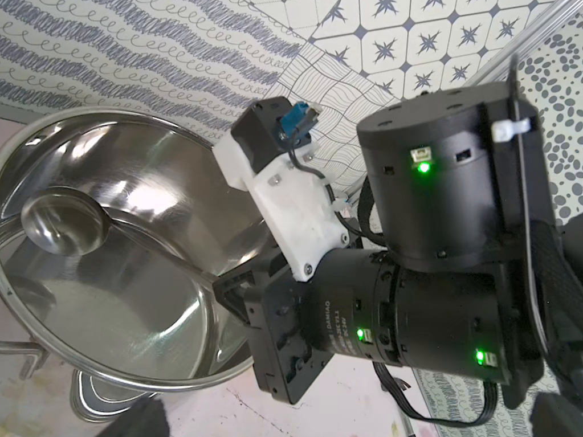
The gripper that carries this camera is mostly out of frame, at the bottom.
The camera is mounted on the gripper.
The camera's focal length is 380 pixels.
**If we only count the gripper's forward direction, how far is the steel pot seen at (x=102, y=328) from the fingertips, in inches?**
9.8 in

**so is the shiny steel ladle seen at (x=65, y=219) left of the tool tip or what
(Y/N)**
Y

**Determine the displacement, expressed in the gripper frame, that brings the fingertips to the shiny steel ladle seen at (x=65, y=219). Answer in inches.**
left by 10.8 in; down by 3.8 in; forward by 10.3 in

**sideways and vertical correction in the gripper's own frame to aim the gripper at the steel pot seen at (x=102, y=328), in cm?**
left by 26.5 cm; down by 21.5 cm

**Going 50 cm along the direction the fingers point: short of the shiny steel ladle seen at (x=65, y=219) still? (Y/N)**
N

